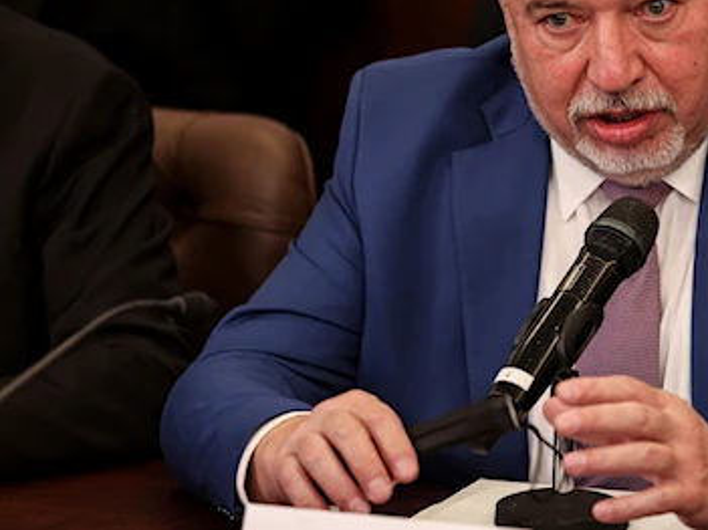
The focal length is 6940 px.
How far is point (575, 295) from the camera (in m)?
4.090
